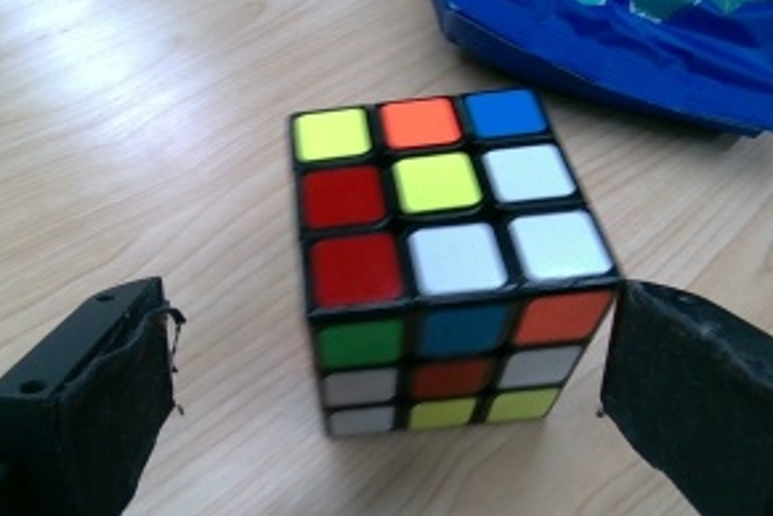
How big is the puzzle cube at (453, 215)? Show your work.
Real size ≈ 7.6 cm
Edge pixels: (441, 96), (475, 421)
Apparent size = √((475 - 441)² + (421 - 96)²) = 327 px
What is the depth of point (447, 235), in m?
0.107
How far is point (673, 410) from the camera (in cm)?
7.8
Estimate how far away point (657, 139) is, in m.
0.194
